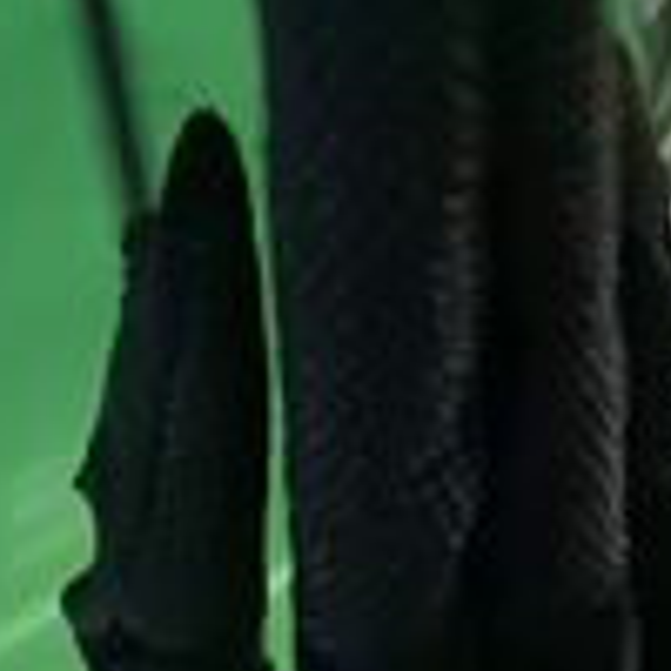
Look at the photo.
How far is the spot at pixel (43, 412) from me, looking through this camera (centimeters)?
Roughly 117.1cm from the viewpoint.

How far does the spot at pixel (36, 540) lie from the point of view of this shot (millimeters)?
1178mm or so.

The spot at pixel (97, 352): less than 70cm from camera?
no

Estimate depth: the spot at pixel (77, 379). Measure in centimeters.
That's 117.8cm.

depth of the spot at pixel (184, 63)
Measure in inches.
I'd say 46.9in.

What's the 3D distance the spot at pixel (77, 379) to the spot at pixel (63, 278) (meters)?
Around 0.083m, point to point.

